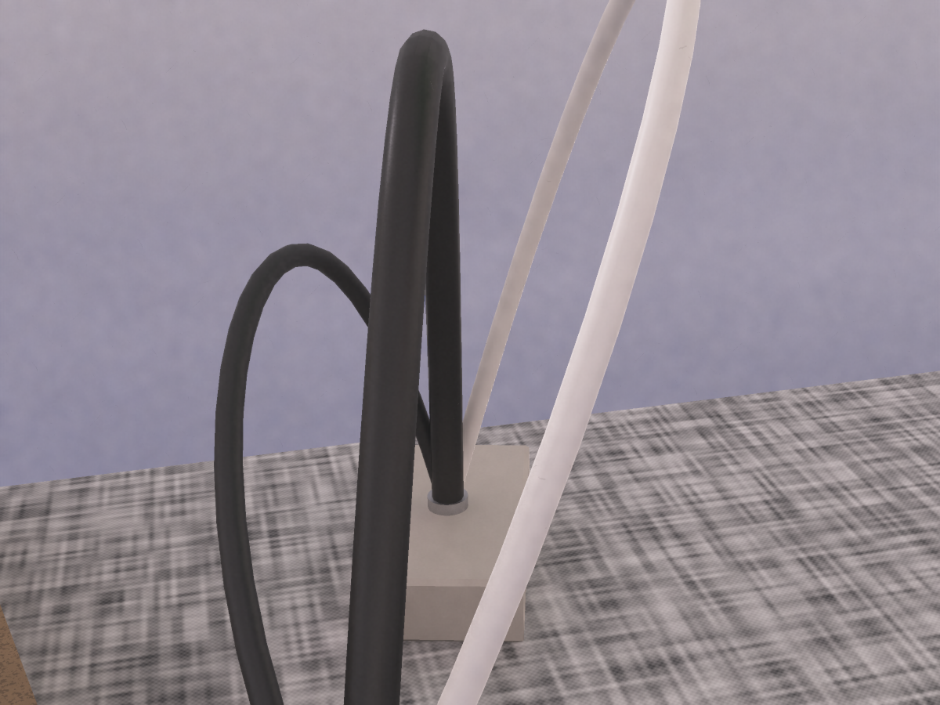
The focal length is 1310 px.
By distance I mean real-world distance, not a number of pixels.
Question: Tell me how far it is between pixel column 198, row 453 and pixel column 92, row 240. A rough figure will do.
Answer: Approx. 7 inches

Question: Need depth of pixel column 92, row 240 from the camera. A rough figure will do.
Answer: Approx. 34 inches

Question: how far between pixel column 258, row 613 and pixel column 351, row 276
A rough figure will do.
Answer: Approx. 7 inches

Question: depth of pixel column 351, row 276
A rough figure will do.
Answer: Approx. 19 inches

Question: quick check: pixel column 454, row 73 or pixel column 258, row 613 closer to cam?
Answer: Pixel column 258, row 613

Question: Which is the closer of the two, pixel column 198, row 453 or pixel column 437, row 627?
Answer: Pixel column 437, row 627

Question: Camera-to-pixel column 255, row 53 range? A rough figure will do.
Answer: Approx. 33 inches

